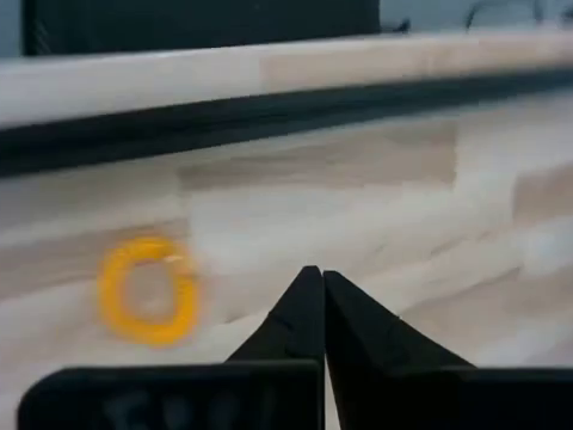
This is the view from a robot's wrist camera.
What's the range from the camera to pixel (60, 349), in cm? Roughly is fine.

Approximately 21 cm

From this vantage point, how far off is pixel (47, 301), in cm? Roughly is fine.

Approximately 21 cm

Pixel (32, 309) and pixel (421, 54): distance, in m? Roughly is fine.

Approximately 0.30 m

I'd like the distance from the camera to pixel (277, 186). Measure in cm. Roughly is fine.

Approximately 25 cm

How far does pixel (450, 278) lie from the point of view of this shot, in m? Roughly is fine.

Approximately 0.33 m

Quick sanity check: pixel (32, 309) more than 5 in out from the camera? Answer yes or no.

Yes

